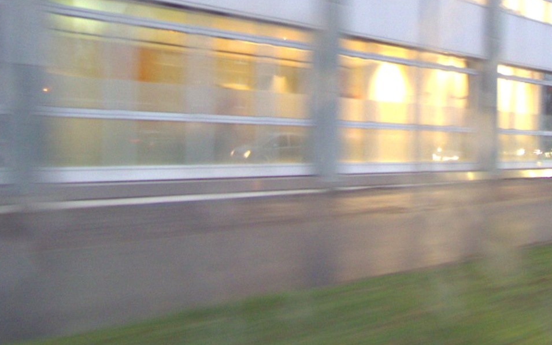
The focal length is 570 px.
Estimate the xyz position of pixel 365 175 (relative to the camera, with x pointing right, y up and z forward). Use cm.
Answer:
(186, -7, 1173)

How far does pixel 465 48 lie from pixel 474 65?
3.46 feet

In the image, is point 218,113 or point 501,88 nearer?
point 218,113

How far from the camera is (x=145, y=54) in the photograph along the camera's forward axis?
1483 cm

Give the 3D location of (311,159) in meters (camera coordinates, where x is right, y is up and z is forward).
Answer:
(0.72, 0.25, 11.26)

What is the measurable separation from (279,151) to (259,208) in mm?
2506

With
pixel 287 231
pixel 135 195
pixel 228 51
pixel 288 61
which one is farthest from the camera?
pixel 288 61

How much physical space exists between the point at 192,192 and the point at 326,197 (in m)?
2.30

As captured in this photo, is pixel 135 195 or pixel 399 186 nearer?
pixel 135 195

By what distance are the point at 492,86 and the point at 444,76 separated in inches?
72.6

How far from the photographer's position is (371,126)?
1218cm

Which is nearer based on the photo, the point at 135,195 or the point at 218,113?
the point at 135,195

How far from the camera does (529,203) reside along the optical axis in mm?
9504

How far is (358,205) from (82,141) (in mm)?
4294

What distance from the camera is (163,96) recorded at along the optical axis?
9593 mm

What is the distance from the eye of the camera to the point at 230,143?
1033cm

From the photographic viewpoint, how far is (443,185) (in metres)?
12.3

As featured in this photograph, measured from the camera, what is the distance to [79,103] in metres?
8.90

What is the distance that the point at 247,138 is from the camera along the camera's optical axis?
10.6m

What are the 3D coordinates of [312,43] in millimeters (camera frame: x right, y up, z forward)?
(733, 2424, 11127)

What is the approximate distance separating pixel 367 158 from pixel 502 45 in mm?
5127

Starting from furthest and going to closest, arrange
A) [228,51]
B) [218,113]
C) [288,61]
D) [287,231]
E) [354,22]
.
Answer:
1. [288,61]
2. [228,51]
3. [354,22]
4. [218,113]
5. [287,231]

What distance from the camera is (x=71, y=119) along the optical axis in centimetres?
884
